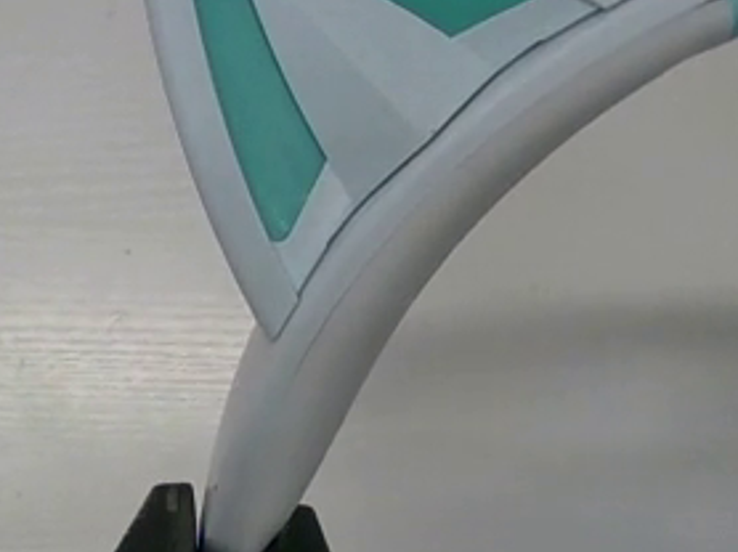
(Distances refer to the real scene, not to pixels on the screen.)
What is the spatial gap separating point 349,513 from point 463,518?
41 millimetres

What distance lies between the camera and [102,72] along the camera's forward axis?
386mm

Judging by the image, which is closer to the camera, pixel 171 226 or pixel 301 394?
pixel 301 394

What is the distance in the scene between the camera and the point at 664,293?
38.3 centimetres

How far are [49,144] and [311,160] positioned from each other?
0.971 ft

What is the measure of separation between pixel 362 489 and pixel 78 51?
0.191 m

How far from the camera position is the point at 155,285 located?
0.376 meters

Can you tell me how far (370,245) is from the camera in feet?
0.361

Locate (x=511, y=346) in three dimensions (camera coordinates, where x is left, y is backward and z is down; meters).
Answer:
(-0.050, -0.378, 0.026)

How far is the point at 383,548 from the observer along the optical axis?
365 mm

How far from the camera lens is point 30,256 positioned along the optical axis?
0.375m

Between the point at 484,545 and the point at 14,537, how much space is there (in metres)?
0.169

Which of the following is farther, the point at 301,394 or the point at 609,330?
the point at 609,330

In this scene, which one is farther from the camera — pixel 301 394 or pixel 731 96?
pixel 731 96

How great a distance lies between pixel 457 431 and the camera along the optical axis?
37.2cm

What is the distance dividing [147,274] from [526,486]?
0.156 meters

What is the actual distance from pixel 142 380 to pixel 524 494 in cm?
14.3

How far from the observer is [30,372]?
36.9cm

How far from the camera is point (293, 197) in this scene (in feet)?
0.361

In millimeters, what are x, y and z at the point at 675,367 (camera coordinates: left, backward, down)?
(-108, -379, 33)

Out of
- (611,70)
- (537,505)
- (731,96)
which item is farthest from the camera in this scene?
(731,96)

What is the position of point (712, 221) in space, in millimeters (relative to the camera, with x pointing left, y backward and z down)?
(-122, -388, -18)

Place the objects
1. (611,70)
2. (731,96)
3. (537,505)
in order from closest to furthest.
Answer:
1. (611,70)
2. (537,505)
3. (731,96)
